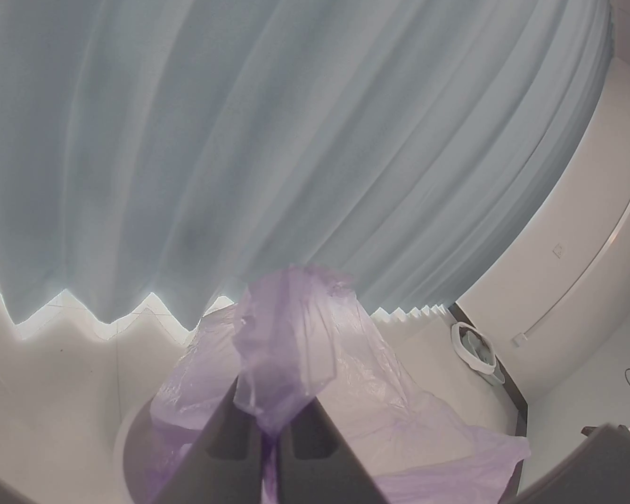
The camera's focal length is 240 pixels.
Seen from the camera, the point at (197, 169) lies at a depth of 36.7 centimeters.
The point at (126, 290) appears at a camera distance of 37.4 centimeters.
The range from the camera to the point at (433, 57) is 37.4 centimeters.
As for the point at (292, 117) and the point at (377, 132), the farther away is the point at (377, 132).
